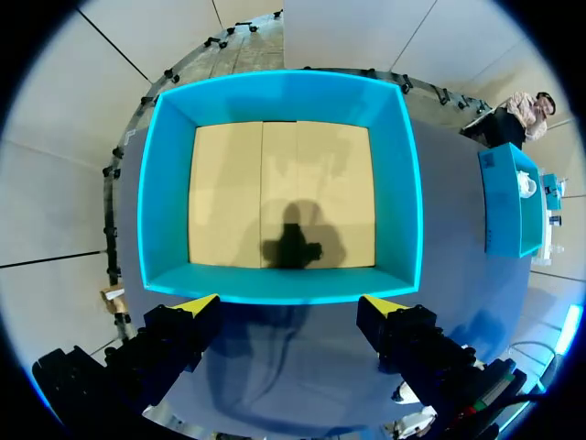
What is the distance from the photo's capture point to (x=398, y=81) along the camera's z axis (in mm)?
1109

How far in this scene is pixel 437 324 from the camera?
1.142 feet

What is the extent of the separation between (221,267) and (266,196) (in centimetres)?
15.1

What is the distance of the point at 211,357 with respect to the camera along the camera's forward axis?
0.34m

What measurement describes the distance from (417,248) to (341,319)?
8.64 inches

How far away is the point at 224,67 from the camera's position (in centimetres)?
113.7

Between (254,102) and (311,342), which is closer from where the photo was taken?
(254,102)

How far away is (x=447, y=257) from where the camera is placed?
1.137 feet

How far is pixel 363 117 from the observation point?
30.5cm

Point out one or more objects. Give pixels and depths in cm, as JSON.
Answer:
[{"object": "shoebox", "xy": [276, 285], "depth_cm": 24.7}]

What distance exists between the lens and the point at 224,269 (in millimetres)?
318

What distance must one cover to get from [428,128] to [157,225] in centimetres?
59.8

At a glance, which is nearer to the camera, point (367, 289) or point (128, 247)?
point (367, 289)

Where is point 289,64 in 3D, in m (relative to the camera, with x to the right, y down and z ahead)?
(-0.011, -1.123, 1.019)

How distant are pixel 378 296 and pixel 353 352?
0.807 feet

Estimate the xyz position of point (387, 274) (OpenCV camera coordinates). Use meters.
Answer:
(0.154, 0.080, 0.276)

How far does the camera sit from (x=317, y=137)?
33.7 cm

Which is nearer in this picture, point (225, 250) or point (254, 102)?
point (254, 102)
